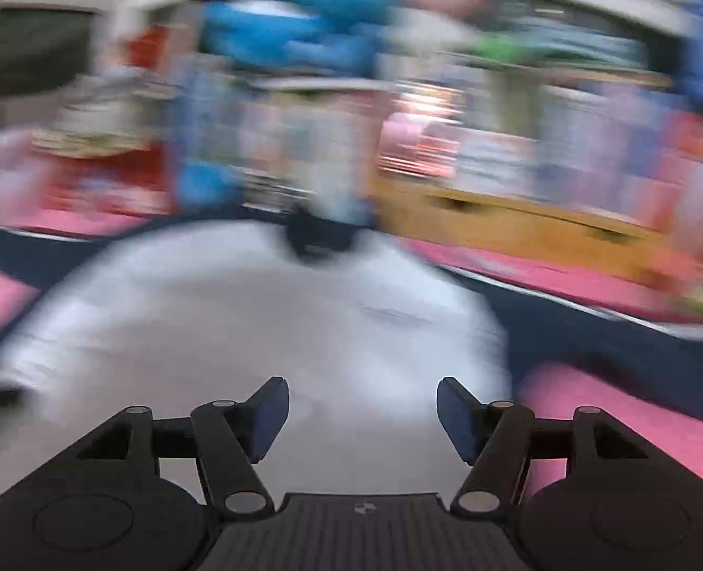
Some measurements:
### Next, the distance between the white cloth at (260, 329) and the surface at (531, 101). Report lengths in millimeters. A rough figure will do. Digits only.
512

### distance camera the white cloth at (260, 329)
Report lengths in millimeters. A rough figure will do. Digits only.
296

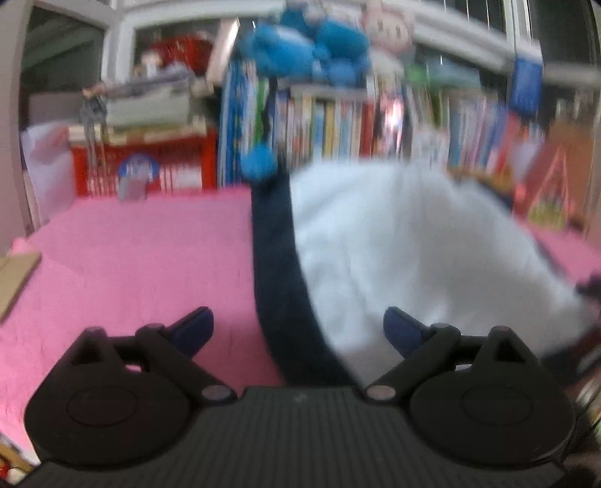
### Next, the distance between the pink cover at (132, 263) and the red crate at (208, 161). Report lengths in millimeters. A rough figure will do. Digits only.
331

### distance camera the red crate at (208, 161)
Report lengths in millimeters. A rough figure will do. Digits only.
541

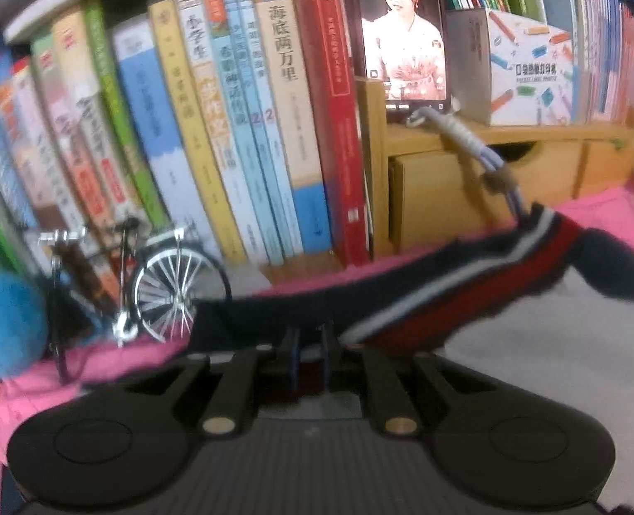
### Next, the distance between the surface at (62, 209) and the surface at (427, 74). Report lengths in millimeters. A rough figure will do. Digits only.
364

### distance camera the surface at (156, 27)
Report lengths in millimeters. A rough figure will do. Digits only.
166

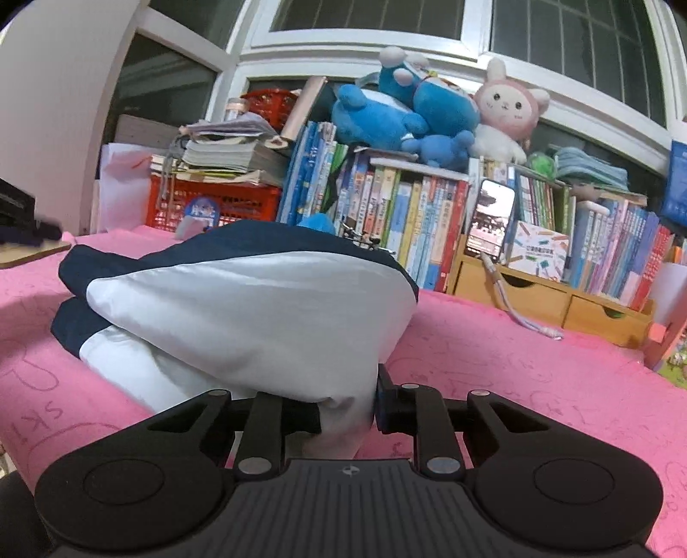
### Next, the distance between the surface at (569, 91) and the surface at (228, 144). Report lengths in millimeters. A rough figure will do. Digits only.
828

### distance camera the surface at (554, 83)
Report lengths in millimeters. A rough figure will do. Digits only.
565

